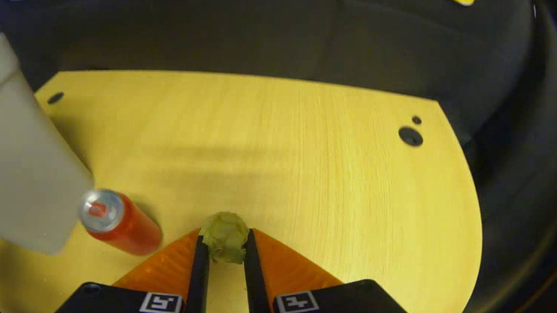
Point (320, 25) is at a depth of 32.9cm.
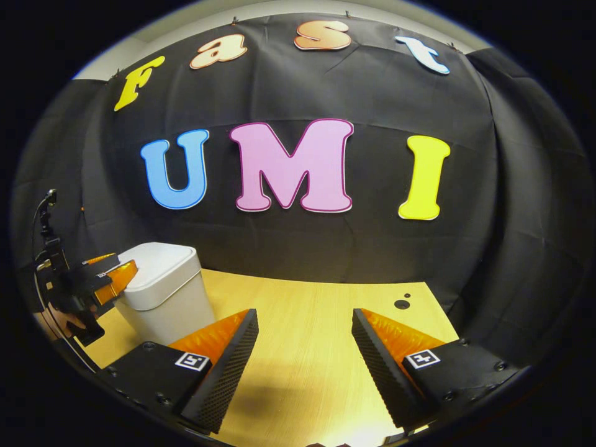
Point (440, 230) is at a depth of 61.3cm.
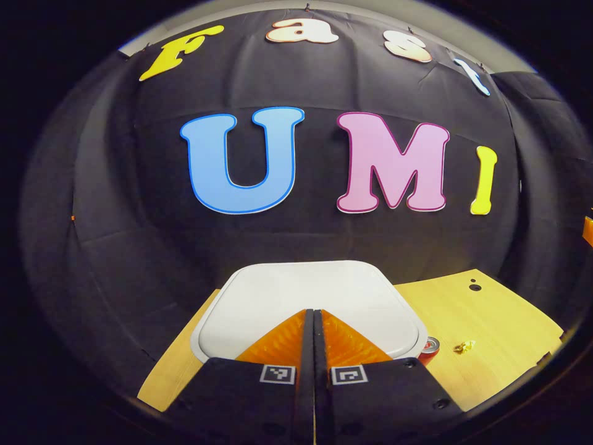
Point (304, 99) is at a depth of 41.6cm.
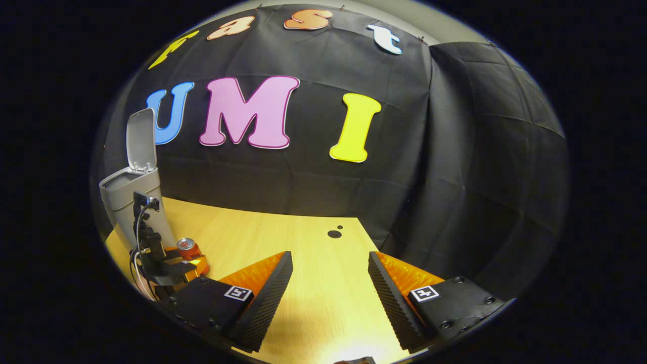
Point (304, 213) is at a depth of 76.1cm.
